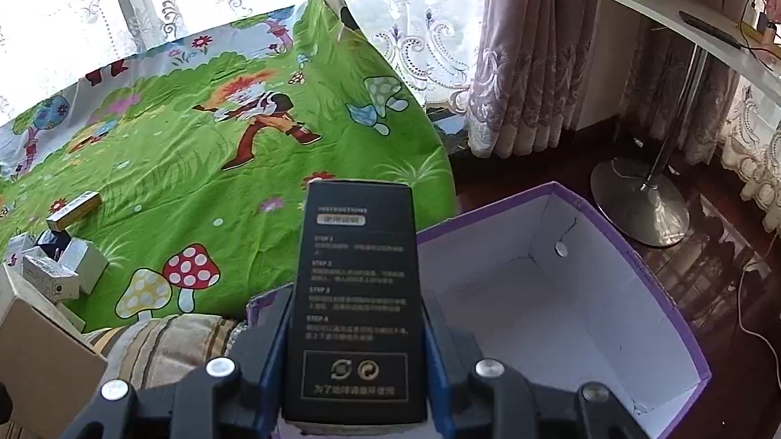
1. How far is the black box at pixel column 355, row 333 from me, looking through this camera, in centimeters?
10 cm
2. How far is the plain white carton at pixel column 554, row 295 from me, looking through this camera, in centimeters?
35 cm
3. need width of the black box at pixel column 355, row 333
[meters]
0.04 m
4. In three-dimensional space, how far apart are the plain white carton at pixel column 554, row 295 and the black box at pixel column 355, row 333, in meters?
0.35 m
